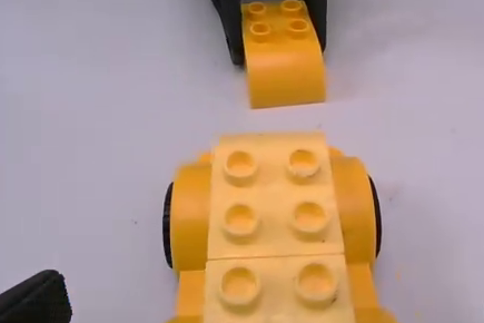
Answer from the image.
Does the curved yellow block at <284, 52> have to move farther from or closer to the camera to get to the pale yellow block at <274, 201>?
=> Closer.
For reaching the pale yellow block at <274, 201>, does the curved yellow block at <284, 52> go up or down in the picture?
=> Down.
